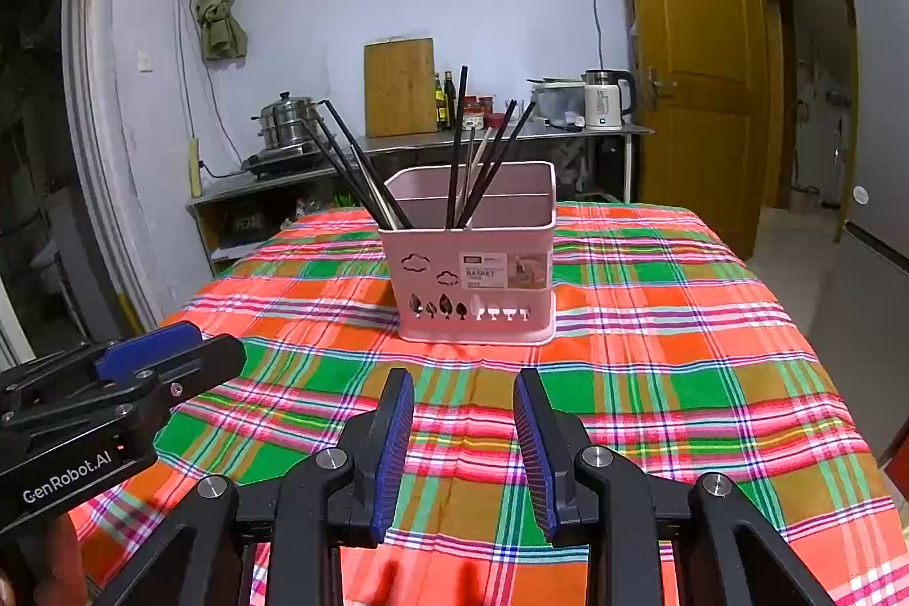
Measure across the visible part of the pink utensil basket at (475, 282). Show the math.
True size ≈ 14.0 cm
Opposite edges: (384, 253), (551, 253)
Apparent size = 551 - 384 = 167 px
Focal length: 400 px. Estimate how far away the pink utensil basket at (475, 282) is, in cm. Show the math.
Depth = focal length × true size / apparent size = 400 × 14.0 / 167 = 33.5 cm
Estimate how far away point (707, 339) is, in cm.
31.1
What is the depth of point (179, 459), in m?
0.243
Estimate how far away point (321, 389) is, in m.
0.321
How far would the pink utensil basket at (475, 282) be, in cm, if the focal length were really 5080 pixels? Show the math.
Depth = focal length × true size / apparent size = 5080 × 14.0 / 167 = 425.9 cm
